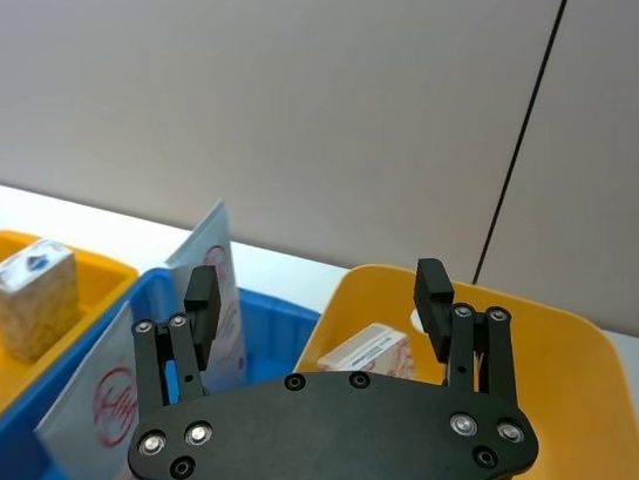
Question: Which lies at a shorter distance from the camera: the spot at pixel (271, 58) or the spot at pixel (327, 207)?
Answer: spot at pixel (271, 58)

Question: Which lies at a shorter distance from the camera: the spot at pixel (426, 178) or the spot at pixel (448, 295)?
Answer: spot at pixel (448, 295)

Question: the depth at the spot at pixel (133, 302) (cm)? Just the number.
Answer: 38.8

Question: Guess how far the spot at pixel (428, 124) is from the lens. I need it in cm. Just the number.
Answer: 42.6

